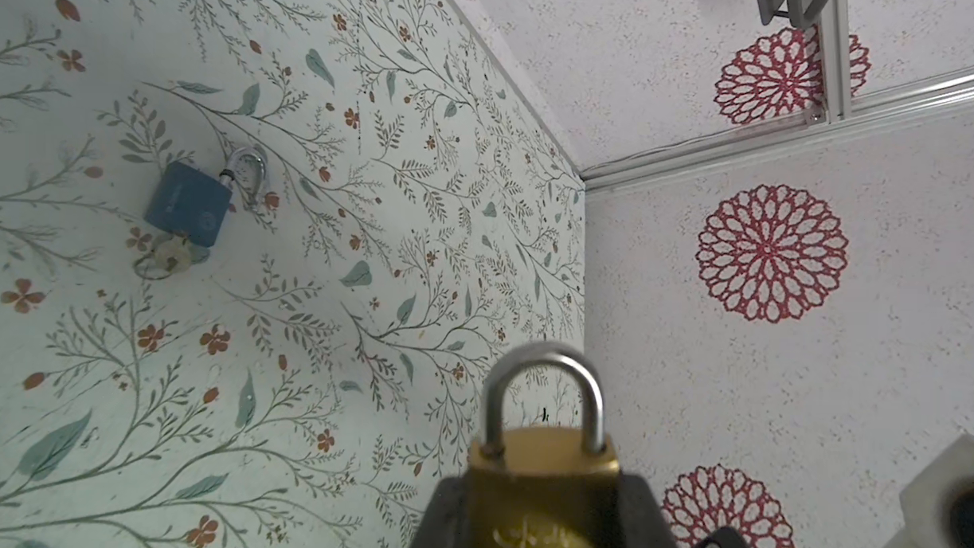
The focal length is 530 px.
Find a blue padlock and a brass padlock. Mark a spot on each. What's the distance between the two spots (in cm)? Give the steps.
Blue padlock: at (190, 202), depth ≈ 30.9 cm
Brass padlock: at (541, 471), depth ≈ 8.4 cm
Gap in the image plane ≈ 20.5 cm
Depth gap = 30.9 - 8.4 = 22.5 cm
Straight-line distance = √(gap in the image plane² + depth gap²) = √(20.5² + 22.5²) = 30.4 cm
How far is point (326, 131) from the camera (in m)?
0.43
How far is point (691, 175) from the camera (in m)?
0.91
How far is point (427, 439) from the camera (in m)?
0.46
